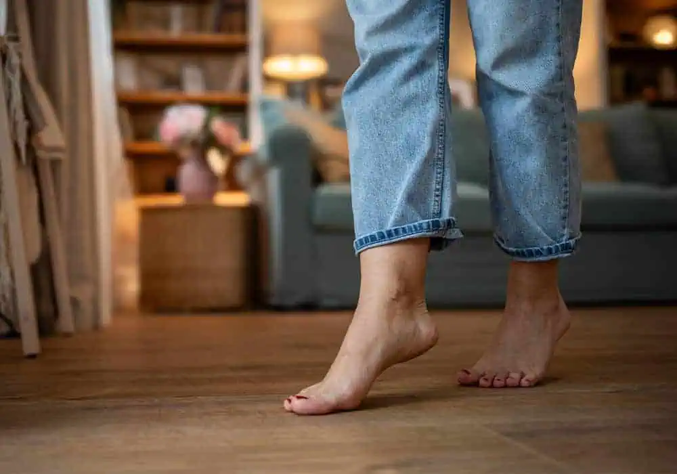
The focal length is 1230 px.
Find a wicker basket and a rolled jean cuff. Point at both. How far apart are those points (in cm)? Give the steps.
Wicker basket: pixel (195, 257), depth ≈ 408.7 cm
Rolled jean cuff: pixel (413, 231), depth ≈ 235.9 cm
Gap in the image plane ≈ 62.7 cm
Depth gap = 408.7 - 235.9 = 172.8 cm
Total distance = √(gap in the image plane² + depth gap²) = √(62.7² + 172.8²) = 183.8 cm
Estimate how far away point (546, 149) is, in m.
2.45
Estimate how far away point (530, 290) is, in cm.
251.8
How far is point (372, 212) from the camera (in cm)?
237.8
